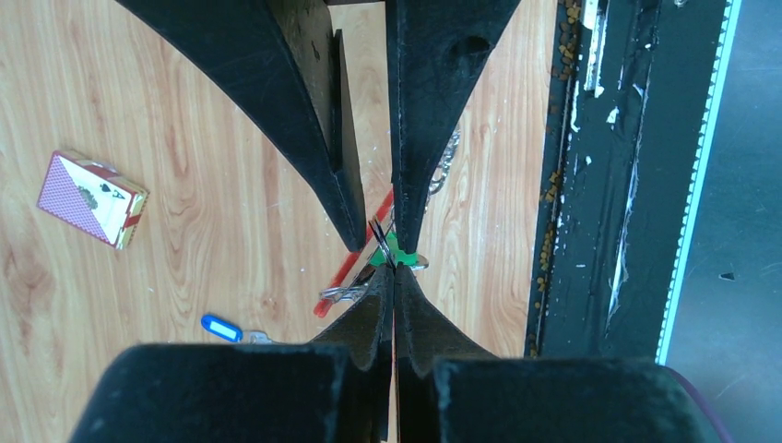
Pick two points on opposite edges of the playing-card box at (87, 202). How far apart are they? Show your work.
Physical size ≈ 7.0 cm
Edge pixels: (75, 227), (107, 166)
Size in the image = √((107 - 75)² + (227 - 166)²) = 69 px
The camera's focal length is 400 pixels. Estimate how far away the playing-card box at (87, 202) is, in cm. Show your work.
Depth = focal length · physical size / size in the image = 400 · 7.0 / 69 = 40.6 cm
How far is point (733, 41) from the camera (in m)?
0.345
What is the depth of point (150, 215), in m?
0.418
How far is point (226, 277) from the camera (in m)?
0.428
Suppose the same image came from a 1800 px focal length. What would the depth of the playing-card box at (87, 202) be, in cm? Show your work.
Depth = focal length · physical size / size in the image = 1800 · 7.0 / 69 = 182.6 cm
